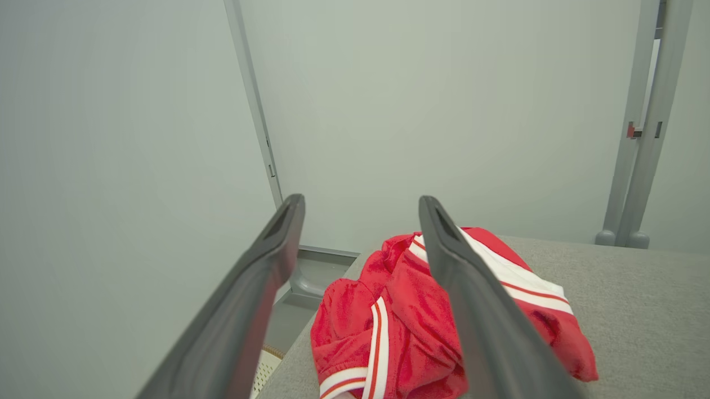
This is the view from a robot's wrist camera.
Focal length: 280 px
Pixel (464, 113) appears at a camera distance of 657 mm.
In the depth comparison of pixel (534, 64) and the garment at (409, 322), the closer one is the garment at (409, 322).
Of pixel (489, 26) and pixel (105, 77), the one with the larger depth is pixel (489, 26).
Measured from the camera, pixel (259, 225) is 704 mm away.
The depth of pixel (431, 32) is 615 mm.
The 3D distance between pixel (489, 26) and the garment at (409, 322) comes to 634 mm.
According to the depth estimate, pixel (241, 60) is 620 mm from the camera.
